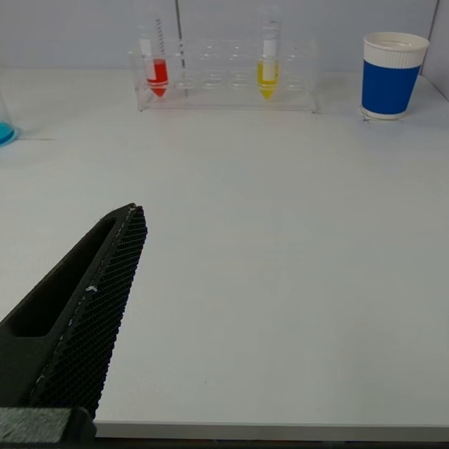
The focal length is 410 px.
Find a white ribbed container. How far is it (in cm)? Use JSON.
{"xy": [393, 48], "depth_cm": 45.9}
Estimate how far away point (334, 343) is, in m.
0.253
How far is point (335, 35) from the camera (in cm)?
64.4
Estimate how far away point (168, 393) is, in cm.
22.5
